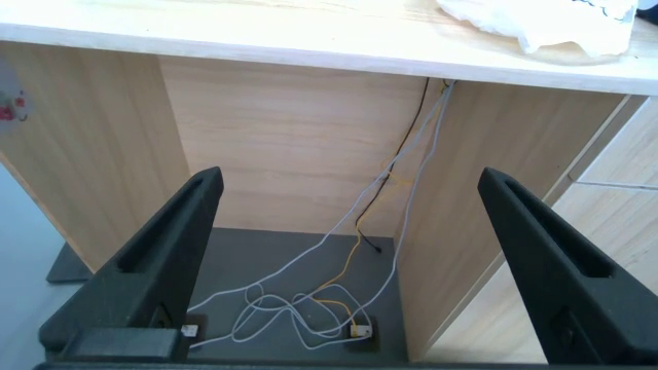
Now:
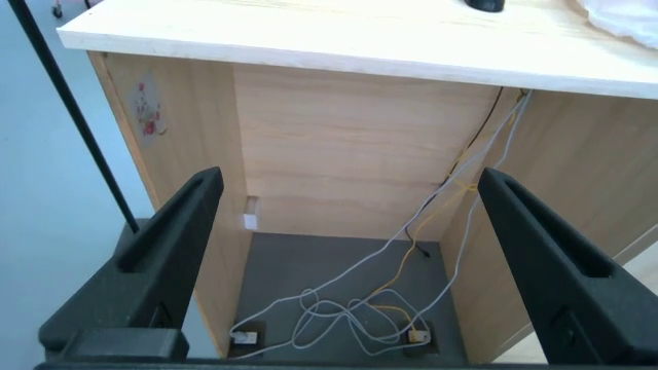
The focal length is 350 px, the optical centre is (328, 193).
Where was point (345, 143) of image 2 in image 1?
[282, 137]
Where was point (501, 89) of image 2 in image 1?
[427, 81]
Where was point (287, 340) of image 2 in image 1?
[227, 333]
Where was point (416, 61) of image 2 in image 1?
[208, 40]
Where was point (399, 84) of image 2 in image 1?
[325, 77]
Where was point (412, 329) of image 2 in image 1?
[352, 323]
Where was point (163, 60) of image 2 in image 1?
[28, 46]
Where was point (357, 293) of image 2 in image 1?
[302, 287]
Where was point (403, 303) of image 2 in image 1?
[348, 298]
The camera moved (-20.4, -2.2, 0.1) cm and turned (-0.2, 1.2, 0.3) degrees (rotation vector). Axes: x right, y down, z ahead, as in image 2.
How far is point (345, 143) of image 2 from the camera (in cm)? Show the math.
In image 1: (282, 137)
Lens distortion: small
With the camera's turn undone = (282, 137) rotated by (0.2, -1.2, -0.3) degrees = (274, 136)
Shift in x = 274 - 345 = -71 px
Pixels from centre = 274 - 328 = -54 px
Depth = (focal length × move right - pixels from centre × move ahead) / shift = (350 × (-20.4) - (-54) × 0.1) / (-71) = (-7140 - (-5.4)) / (-71) = -7134.6 / (-71) = 100.5 cm
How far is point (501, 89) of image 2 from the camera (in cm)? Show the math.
In image 1: (427, 81)
Lens distortion: small
With the camera's turn undone = (427, 81) rotated by (0.2, -1.2, -0.3) degrees = (419, 80)
Shift in x = 419 - 501 = -82 px
Pixels from centre = 419 - 328 = 91 px
Depth = (focal length × move right - pixels from centre × move ahead) / shift = (350 × (-20.4) - 91 × 0.1) / (-82) = (-7140 - 9.1) / (-82) = -7149.1 / (-82) = 87.2 cm
